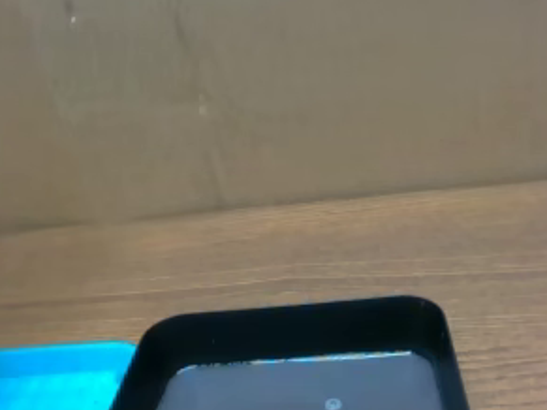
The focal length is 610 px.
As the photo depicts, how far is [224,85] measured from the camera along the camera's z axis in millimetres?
586

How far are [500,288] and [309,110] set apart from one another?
247mm

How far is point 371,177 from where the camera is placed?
612 millimetres

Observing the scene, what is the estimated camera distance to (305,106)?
1.926 feet

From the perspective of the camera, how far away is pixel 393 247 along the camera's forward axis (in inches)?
20.42

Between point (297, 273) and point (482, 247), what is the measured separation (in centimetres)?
15.0

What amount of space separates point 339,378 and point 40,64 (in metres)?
0.429

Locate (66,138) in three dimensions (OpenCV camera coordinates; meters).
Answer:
(-0.215, -0.069, 0.631)

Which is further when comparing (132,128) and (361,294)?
(132,128)

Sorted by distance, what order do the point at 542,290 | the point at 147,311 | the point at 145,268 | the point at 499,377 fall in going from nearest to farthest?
the point at 499,377 → the point at 542,290 → the point at 147,311 → the point at 145,268

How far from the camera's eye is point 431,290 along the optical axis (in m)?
0.451

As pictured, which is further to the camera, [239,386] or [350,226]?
[350,226]

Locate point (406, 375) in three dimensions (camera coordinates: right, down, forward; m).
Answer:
(0.080, 0.102, 0.363)

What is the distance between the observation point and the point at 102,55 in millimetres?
586

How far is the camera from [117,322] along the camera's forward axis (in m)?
0.477

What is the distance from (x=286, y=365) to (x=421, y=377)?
8.6cm

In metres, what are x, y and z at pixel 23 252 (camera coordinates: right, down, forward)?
(-0.263, 0.051, 0.631)

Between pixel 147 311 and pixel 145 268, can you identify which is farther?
pixel 145 268

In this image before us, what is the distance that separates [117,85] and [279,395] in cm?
36.4

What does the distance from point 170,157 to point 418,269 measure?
0.284m

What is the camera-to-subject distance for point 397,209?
58.1 centimetres

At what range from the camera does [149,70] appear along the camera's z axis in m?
0.588

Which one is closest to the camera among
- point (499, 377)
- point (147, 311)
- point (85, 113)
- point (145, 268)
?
point (499, 377)
